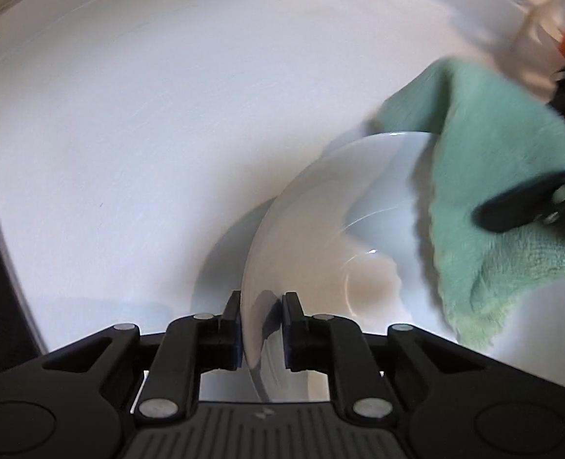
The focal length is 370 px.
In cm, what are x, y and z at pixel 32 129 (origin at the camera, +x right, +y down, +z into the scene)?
(-20.9, -8.3, 24.3)

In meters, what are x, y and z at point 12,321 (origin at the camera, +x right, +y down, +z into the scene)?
(-0.165, 0.058, 0.173)

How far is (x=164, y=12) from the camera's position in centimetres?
30.7

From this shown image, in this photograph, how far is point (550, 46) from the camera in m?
0.31

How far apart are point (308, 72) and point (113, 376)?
0.25m

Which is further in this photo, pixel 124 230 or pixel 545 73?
pixel 545 73

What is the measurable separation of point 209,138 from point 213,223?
2.51 inches

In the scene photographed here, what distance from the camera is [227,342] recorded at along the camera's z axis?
0.328 feet

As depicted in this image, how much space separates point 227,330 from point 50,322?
14.2 centimetres

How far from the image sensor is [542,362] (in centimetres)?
15.7

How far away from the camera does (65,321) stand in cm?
17.8

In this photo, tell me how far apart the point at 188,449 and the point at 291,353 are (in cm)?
5.6

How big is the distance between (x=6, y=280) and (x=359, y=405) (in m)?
0.23

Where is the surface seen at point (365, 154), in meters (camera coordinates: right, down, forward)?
(0.041, -0.037, 0.173)

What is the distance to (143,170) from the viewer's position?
22.3 cm

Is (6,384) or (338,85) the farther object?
(338,85)

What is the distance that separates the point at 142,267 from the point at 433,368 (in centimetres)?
16.6

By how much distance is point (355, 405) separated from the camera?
6.1 centimetres

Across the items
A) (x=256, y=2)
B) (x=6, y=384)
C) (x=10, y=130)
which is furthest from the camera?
(x=256, y=2)

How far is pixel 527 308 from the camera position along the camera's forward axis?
0.17 meters

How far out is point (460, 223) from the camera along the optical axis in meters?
0.18

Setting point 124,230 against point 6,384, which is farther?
point 124,230

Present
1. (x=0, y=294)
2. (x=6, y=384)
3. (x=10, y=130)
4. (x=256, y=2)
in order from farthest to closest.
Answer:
(x=256, y=2)
(x=10, y=130)
(x=0, y=294)
(x=6, y=384)
